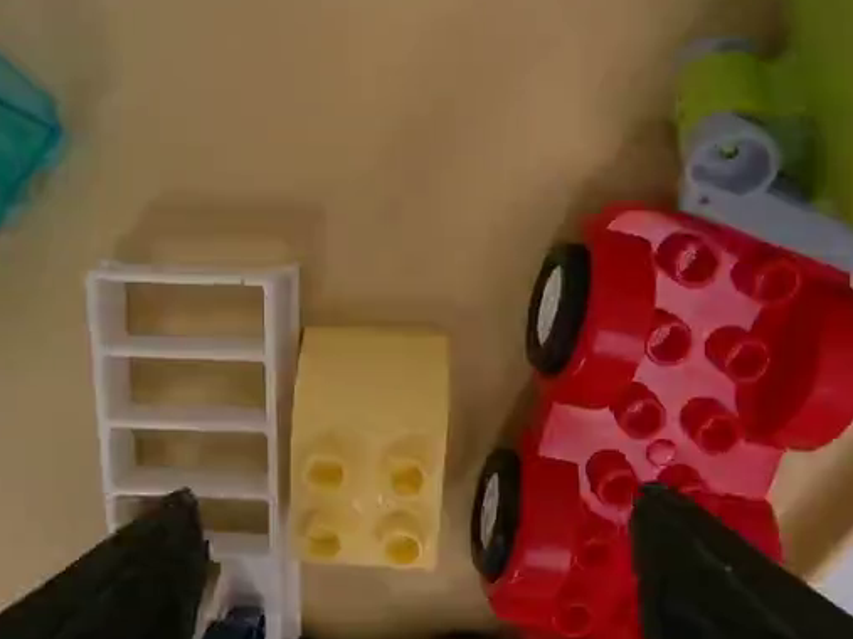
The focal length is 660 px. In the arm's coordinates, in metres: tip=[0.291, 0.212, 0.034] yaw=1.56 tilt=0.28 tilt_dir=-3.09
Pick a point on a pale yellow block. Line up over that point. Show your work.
Pale yellow block: pixel (370, 444)
Where the gripper would land: (423, 417)
Gap right in the image ≈ -0.011 m
Gap up in the image ≈ -0.005 m
Image right, in the arm's axes = (cos(yaw), sin(yaw)) = (cos(1.56), sin(1.56)) = (0.011, 1.000)
Image up, in the arm's axes = (-sin(yaw), cos(yaw)) = (-1.000, 0.011)
Move = gap right * image right + gap up * image up = -0.011 * (0.011, 1.000) + (-0.005) * (-1.000, 0.011) = (0.005, -0.011) m
New position = tip + move = (0.291, 0.212) + (0.005, -0.011) = (0.296, 0.201) m
Length of the move = sqrt(0.005^2 + (-0.011)^2) = 0.012 m
Lined up before moving (within 0.02 m)? 0.012 < 0.02, so yes
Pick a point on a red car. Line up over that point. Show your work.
Red car: pixel (646, 412)
Where the gripper would land: (423, 417)
Gap right in the image ≈ 0.046 m
Gap up in the image ≈ 0.001 m
Image right, in the arm's axes = (cos(yaw), sin(yaw)) = (cos(1.56), sin(1.56)) = (0.011, 1.000)
Image up, in the arm's axes = (-sin(yaw), cos(yaw)) = (-1.000, 0.011)
Move = gap right * image right + gap up * image up = 0.046 * (0.011, 1.000) + 0.001 * (-1.000, 0.011) = (0.000, 0.046) m
New position = tip + move = (0.291, 0.212) + (0.000, 0.046) = (0.291, 0.258) m
Length of the move = sqrt(0.000^2 + 0.046^2) = 0.046 m
Lined up before moving (within 0.02 m)? 0.046 >= 0.02, so no
